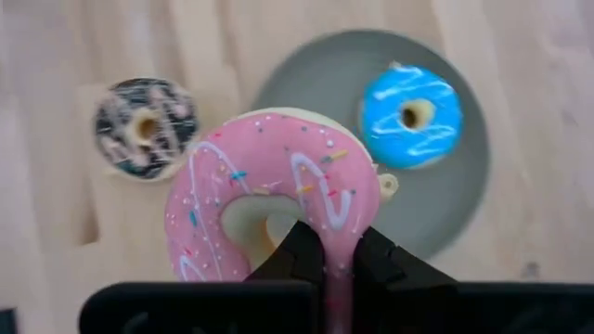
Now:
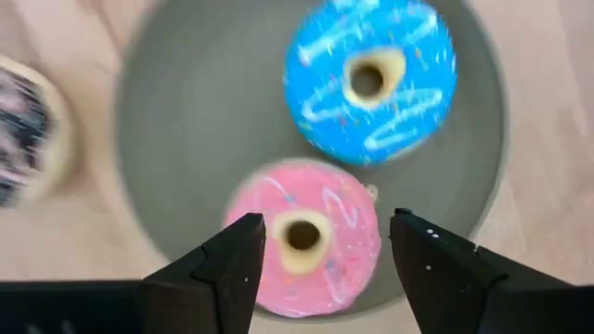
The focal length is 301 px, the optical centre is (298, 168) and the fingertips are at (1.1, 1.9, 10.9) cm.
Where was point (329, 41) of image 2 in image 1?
[394, 91]
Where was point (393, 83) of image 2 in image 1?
[426, 120]
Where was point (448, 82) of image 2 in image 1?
[457, 124]
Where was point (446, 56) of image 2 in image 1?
[457, 110]
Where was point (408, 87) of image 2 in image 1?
[434, 124]
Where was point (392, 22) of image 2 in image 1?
[427, 86]
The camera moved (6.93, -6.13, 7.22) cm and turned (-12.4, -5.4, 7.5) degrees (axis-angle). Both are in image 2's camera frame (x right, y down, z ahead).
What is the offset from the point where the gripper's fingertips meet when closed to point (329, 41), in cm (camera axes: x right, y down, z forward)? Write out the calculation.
Same point in image 1: (394, 91)
Lens distortion: small
With the camera's turn undone = (394, 91) rotated by (12.4, 5.4, -7.5) degrees = (420, -4)
Disparity in x = 420 - 329 = 91 px
Pixels from centre = 420 - 298 = 122 px
Depth = (focal length * move right - pixels from centre * move ahead) / disparity = (301 * 6.93 - 122 * 7.22) / 91 = (2085.93 - 880.84) / 91 = 1205.09 / 91 = 13.2 cm
Right of the camera = (x - centre x) * depth / focal length = (329 - 298) * 13.2 / 301 = 1.4 cm
Down from the camera = (y - centre y) * depth / focal length = (41 - 168) * 13.2 / 301 = -5.6 cm
Offset = (right, down, depth) - fingertips = (1.4, -5.6, 13.2) - (1.1, 1.9, 10.9) = (0.3, -7.5, 2.3) cm
Would the fingertips close on that exact spot? no
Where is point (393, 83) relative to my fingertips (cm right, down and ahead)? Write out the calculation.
Same point in image 1: (426, 120)
Lens distortion: small
With the camera's turn undone = (426, 120) rotated by (12.4, 5.4, -7.5) degrees = (459, 25)
Disparity in x = 459 - 393 = 66 px
Pixels from centre = 459 - 298 = 161 px
Depth = (focal length * move right - pixels from centre * move ahead) / disparity = (301 * 6.93 - 161 * 7.22) / 66 = (2085.93 - 1162.42) / 66 = 923.51 / 66 = 14.0 cm
Right of the camera = (x - centre x) * depth / focal length = (393 - 298) * 14.0 / 301 = 4.4 cm
Down from the camera = (y - centre y) * depth / focal length = (83 - 168) * 14.0 / 301 = -4.0 cm
Offset = (right, down, depth) - fingertips = (4.4, -4.0, 14.0) - (1.1, 1.9, 10.9) = (3.3, -5.9, 3.1) cm
Would the fingertips close on that exact spot? no
